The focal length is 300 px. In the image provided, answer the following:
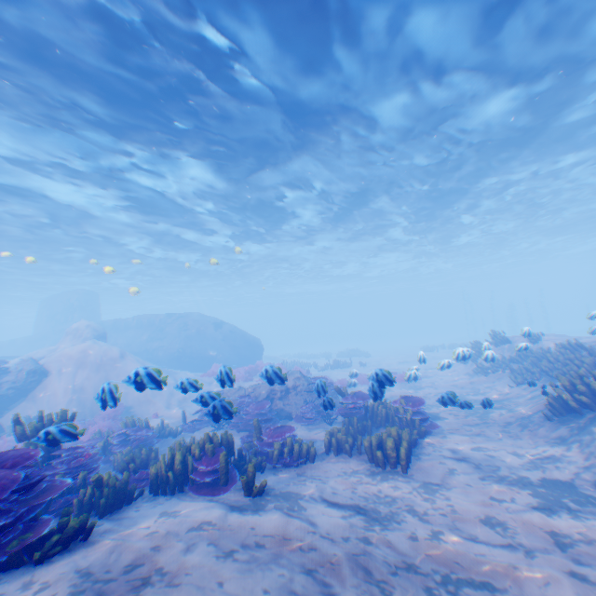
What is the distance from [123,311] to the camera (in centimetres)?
7269

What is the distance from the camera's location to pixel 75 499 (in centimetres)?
527

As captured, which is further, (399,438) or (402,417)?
(402,417)

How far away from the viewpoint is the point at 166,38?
9.11m

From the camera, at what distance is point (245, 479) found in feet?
18.5

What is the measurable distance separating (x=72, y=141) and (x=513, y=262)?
209 ft

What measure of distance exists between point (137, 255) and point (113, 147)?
1822 centimetres

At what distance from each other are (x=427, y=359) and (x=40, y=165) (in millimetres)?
29472

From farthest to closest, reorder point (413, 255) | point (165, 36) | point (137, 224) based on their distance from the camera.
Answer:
point (413, 255) > point (137, 224) > point (165, 36)

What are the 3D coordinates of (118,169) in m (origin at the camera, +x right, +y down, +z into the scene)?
(-9.33, -6.67, 15.52)

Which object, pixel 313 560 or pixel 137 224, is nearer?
pixel 313 560

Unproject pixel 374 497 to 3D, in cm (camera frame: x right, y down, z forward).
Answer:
(152, 396, 591)

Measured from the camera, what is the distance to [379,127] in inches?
553

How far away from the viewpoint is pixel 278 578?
3123 millimetres

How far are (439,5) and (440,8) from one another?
162 millimetres

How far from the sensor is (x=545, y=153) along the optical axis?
17.7 metres

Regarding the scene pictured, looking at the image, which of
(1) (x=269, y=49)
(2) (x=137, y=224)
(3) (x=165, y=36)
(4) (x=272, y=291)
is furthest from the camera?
(4) (x=272, y=291)

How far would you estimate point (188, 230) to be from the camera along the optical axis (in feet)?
80.9

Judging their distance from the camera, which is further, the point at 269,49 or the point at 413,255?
the point at 413,255

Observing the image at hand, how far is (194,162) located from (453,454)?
16482 mm

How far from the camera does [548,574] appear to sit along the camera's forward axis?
153 inches

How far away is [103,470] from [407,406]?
927 cm

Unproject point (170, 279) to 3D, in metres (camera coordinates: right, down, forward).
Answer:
(-18.14, -2.59, 42.53)
